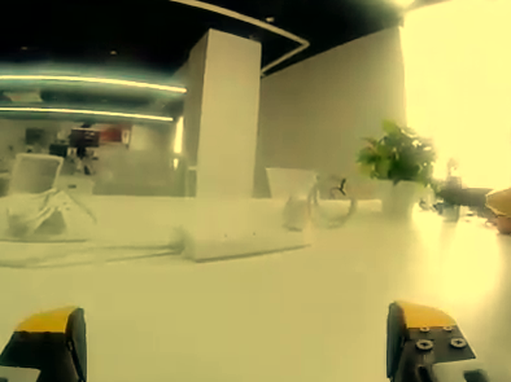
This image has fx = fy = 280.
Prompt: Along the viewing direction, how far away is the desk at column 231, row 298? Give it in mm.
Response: The desk at column 231, row 298 appears at a camera distance of 225 mm.

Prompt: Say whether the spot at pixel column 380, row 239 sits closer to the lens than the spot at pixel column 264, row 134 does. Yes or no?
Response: Yes

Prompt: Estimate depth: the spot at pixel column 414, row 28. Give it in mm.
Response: Along the camera's viewing axis, the spot at pixel column 414, row 28 is 1777 mm out.

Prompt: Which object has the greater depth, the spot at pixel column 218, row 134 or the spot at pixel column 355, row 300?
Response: Of the spot at pixel column 218, row 134 and the spot at pixel column 355, row 300, the one with the larger depth is the spot at pixel column 218, row 134.

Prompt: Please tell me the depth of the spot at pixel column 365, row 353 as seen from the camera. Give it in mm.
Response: In this image, the depth of the spot at pixel column 365, row 353 is roughly 151 mm.

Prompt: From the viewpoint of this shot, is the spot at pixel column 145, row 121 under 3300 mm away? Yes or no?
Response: No

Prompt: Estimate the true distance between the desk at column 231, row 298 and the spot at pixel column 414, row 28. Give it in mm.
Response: The distance of the desk at column 231, row 298 from the spot at pixel column 414, row 28 is about 2565 mm.

